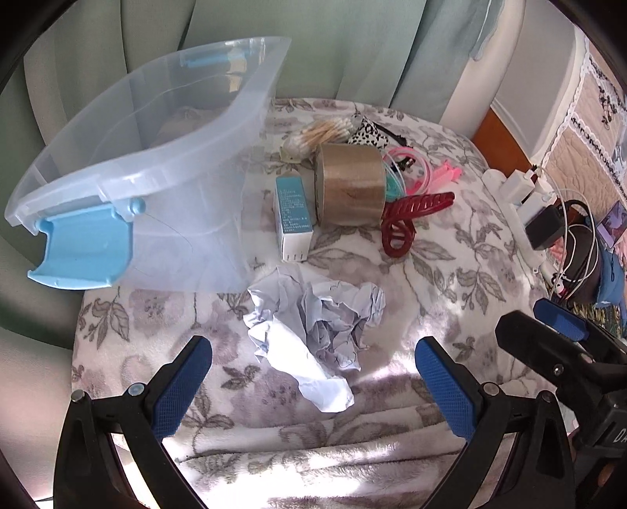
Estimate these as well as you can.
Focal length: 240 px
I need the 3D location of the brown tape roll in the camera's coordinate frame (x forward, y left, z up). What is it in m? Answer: (0.190, -0.031, 0.070)
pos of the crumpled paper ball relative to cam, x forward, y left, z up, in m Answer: (0.140, -0.001, -0.033)
